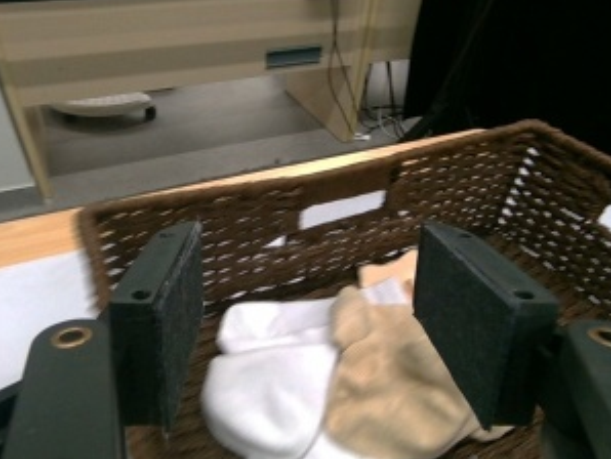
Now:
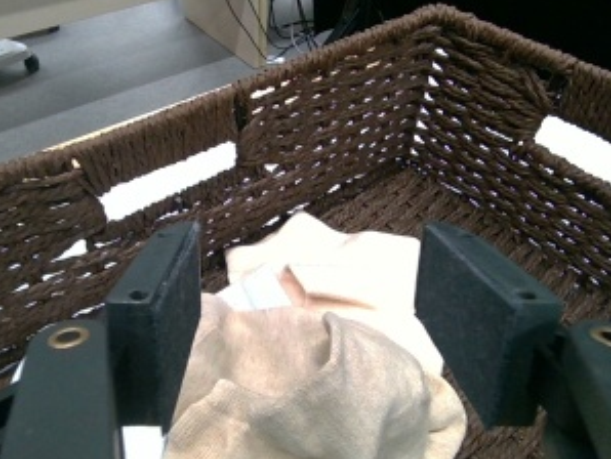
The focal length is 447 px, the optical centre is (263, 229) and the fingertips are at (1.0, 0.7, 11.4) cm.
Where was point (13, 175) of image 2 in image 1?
[267, 187]
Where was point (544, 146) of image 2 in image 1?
[606, 226]
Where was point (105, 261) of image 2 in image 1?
[291, 254]
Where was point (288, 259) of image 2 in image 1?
[407, 276]
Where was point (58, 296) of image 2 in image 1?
[258, 271]
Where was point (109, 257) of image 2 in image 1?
[295, 251]
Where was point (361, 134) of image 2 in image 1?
[466, 201]
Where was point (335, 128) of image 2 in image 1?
[449, 193]
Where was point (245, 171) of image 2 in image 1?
[387, 211]
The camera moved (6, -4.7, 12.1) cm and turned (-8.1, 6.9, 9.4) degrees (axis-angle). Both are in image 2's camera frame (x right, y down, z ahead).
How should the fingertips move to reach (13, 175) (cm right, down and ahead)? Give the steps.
Match in image 1: (267, 187)
Lens distortion: small
With the camera's turn undone = (267, 187) rotated by (8.1, -6.9, -9.4) degrees = (200, 126)
Shift in x = 200 − 13 = 187 px
Pixels from centre = 200 − 263 = -63 px
Depth = (focal length × move right − pixels from centre × move ahead) / shift = (447 × 6 − (-63) × 12.1) / 187 = (2682 − (-762.3)) / 187 = 3444.3 / 187 = 18.4 cm
Right of the camera = (x − centre x) × depth / focal length = (13 − 263) × 18.4 / 447 = -10.3 cm
Down from the camera = (y − centre y) × depth / focal length = (175 − 229) × 18.4 / 447 = -2.2 cm
Offset = (right, down, depth) − fingertips = (-10.3, -2.2, 18.4) − (1.0, 0.7, 11.4) = (-11.3, -2.9, 7.0) cm
Between the fingers? no
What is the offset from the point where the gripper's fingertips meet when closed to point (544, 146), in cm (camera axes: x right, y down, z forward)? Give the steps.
Match in image 1: (606, 226)
Lens distortion: small
With the camera's turn undone = (606, 226) rotated by (8.1, -6.9, -9.4) degrees = (523, 117)
Shift in y = 117 − 146 = -29 px
Pixels from centre = 117 − 229 = -112 px
Depth = (focal length × move down − pixels from centre × move ahead) / shift = (447 × (-4.7) − (-112) × 12.1) / (-29) = (-2100.9 − (-1355.2)) / (-29) = -745.7 / (-29) = 25.7 cm
Right of the camera ≈ 16.3 cm
Down from the camera ≈ -4.8 cm
Offset = (right, down, depth) − fingertips = (16.3, -4.8, 25.7) − (1.0, 0.7, 11.4) = (15.3, -5.5, 14.3) cm
Between the fingers? no
